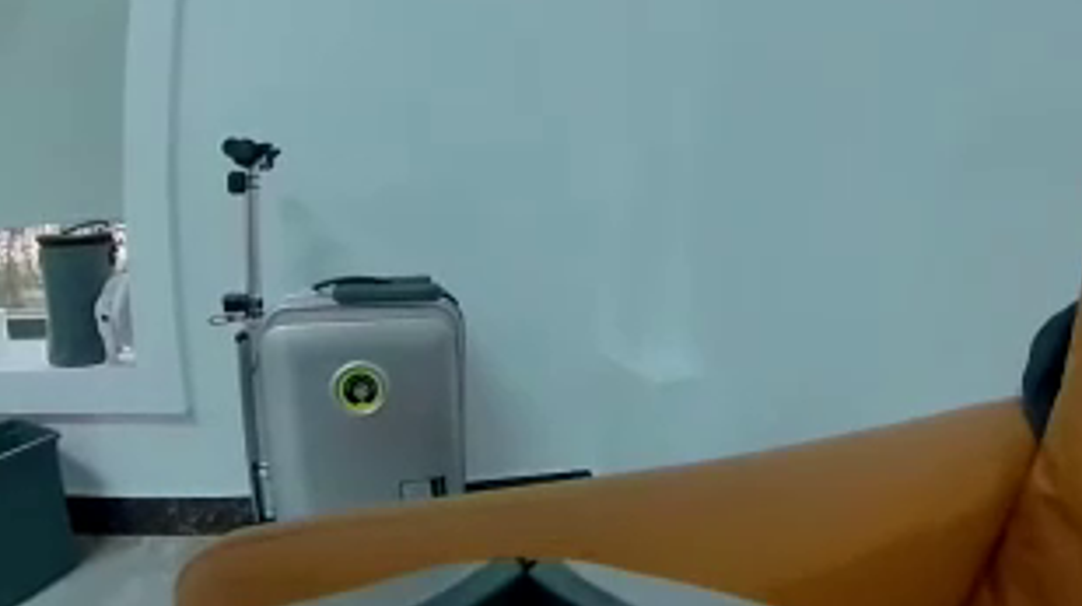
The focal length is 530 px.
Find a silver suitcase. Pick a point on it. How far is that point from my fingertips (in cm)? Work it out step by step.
Where the fingertips would meet: pixel (507, 555), depth: about 10.7 cm
Silver suitcase: pixel (358, 366), depth: about 73.3 cm
Ahead = object depth - fingertip depth = 73.3 - 10.7 = 62.6 cm
Right of the fingertips: about -25.2 cm
Down from the fingertips: about 3.1 cm
Distance = sqrt(ahead^2 + right^2 + down^2) = sqrt(62.6^2 + (-25.2)^2 + 3.1^2) = 67.6 cm
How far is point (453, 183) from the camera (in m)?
0.998
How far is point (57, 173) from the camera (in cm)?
83.7
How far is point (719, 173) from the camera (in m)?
0.839
